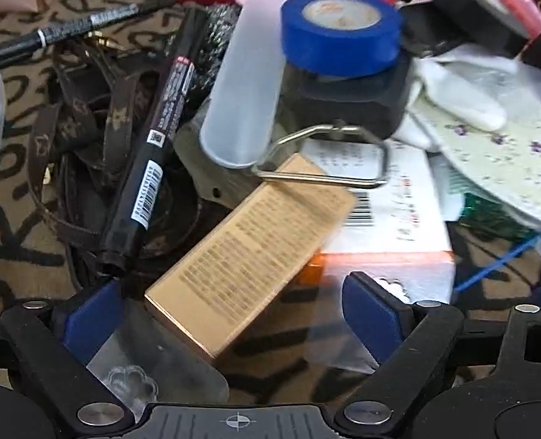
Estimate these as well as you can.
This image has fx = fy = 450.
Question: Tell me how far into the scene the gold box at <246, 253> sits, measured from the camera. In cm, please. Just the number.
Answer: 15.3

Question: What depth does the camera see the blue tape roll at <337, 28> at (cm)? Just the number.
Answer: 18.4

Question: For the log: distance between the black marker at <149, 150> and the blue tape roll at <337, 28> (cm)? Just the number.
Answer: 9.6

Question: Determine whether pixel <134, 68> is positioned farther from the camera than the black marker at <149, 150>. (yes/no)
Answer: Yes

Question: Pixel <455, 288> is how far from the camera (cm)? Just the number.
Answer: 19.4

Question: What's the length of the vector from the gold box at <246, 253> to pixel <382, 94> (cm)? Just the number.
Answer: 9.5

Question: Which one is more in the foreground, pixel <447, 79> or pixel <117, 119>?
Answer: pixel <117, 119>

